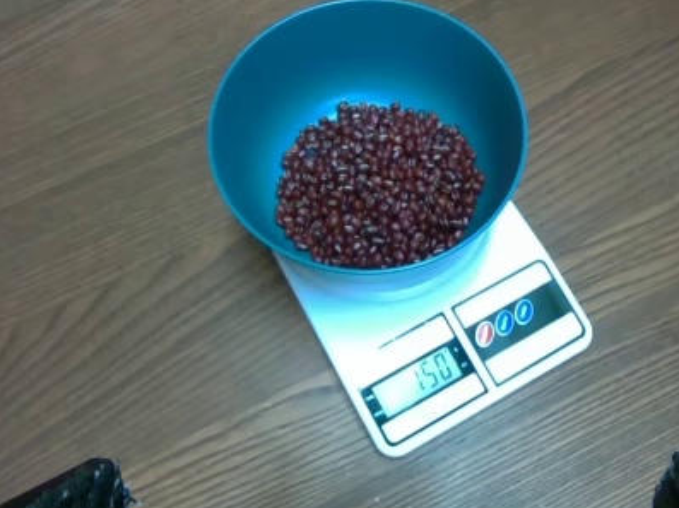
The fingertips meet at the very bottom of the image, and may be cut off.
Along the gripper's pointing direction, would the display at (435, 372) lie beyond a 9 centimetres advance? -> yep
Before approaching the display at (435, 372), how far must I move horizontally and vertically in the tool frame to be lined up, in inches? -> Aligning the claw with the display at (435, 372) in the tool frame takes 0.9 inches to the right and 4.6 inches down.
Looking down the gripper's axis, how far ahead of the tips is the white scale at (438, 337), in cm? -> I'd say 22.4 centimetres.
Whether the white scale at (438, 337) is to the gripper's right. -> yep
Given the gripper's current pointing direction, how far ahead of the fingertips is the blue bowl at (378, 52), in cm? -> Close to 30.2 centimetres.
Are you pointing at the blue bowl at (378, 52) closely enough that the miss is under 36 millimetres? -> nope
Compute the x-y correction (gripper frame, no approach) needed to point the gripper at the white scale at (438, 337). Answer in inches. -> Go 1.0 inches to the right and 4.0 inches down.
